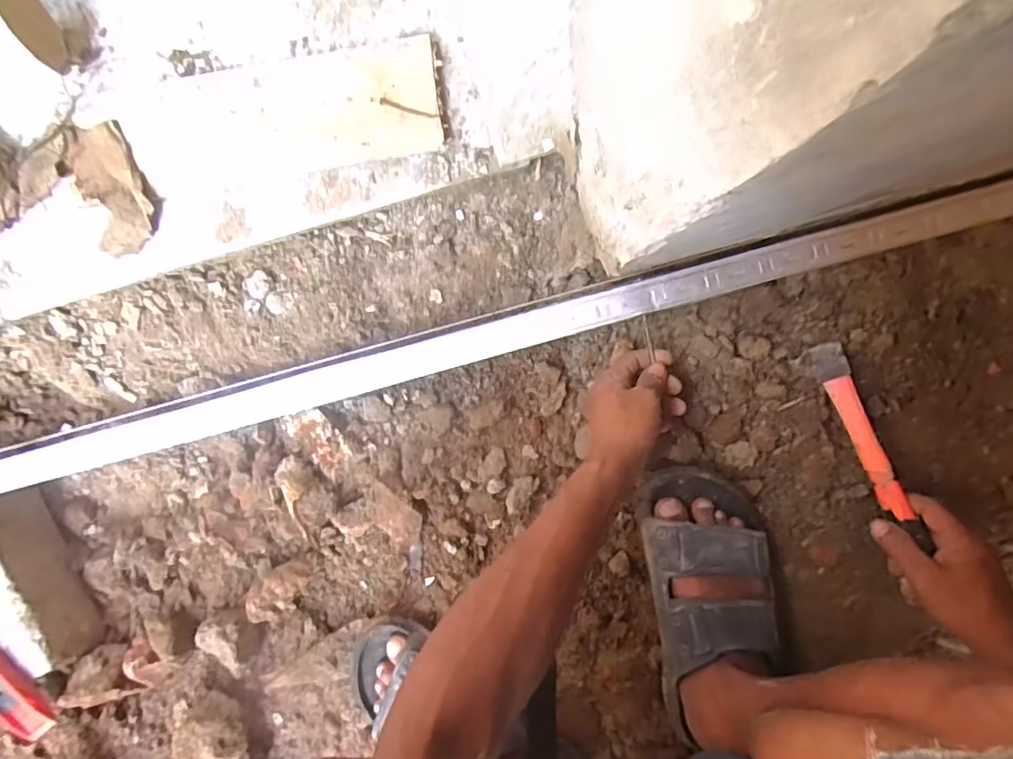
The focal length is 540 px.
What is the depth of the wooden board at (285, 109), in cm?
46.5
